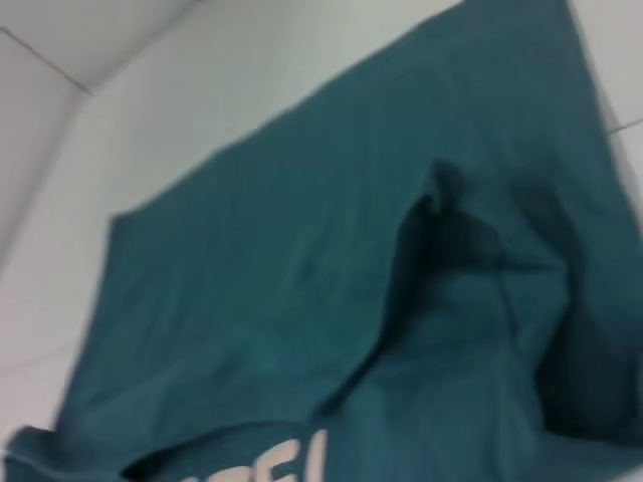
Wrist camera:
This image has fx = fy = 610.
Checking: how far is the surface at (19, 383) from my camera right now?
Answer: Approximately 26.9 inches
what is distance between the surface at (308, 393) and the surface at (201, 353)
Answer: Approximately 5.2 inches
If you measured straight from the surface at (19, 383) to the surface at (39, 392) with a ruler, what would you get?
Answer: Approximately 2.5 inches
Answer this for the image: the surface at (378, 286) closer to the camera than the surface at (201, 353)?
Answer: Yes
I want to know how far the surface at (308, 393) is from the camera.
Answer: Approximately 14.9 inches
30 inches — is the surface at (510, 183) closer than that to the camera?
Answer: Yes
